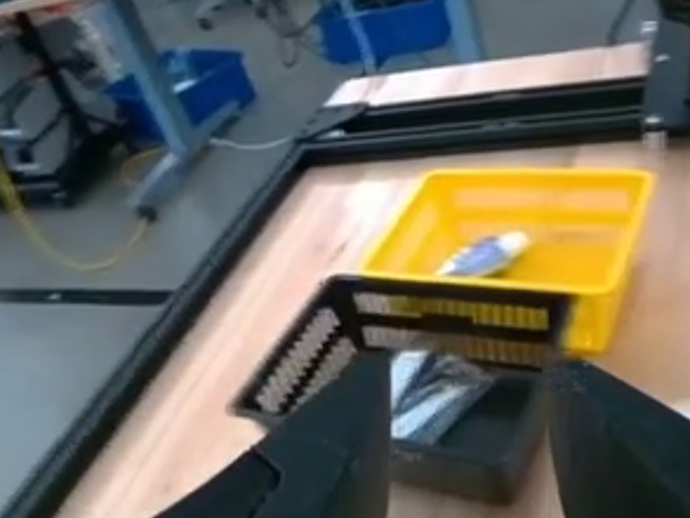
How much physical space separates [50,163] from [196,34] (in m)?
1.57

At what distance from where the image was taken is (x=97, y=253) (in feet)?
8.72

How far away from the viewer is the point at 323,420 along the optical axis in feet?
0.28

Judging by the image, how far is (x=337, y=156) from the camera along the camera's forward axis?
69.8 centimetres

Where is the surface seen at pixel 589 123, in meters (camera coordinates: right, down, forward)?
(0.192, -0.106, 0.584)

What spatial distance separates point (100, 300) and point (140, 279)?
13.3 cm

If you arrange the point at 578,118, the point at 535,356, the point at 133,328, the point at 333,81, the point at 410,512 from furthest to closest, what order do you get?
1. the point at 333,81
2. the point at 133,328
3. the point at 578,118
4. the point at 535,356
5. the point at 410,512

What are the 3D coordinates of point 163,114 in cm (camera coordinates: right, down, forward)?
(-67.9, -54.7, 294.4)

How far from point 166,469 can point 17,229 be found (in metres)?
2.80

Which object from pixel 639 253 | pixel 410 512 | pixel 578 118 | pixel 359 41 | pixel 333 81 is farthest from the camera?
pixel 333 81

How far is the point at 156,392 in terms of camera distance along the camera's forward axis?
0.52 meters

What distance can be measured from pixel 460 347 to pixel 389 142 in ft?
0.92

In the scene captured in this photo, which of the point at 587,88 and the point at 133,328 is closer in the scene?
the point at 587,88

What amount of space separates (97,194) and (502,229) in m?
2.75

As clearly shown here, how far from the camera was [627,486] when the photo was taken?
2.96 inches

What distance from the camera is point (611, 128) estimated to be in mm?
578

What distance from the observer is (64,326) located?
2.34 m

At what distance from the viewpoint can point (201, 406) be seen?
49.1 cm

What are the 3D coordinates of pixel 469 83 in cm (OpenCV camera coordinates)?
(12.2, -17.1, 73.7)

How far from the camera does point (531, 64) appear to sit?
0.72m

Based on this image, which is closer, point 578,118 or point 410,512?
point 410,512

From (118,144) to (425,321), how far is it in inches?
118.35

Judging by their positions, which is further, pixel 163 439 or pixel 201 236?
pixel 201 236
